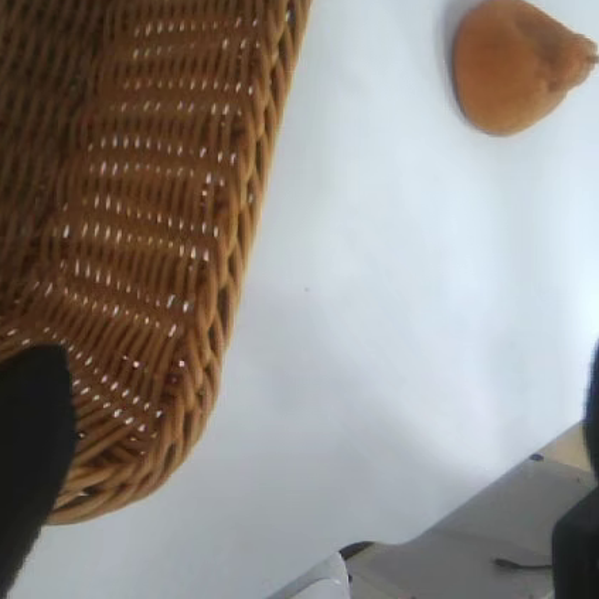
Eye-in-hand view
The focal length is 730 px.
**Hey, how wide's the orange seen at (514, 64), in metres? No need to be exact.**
approximately 0.08 metres

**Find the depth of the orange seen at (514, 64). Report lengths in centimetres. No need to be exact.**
approximately 42 centimetres

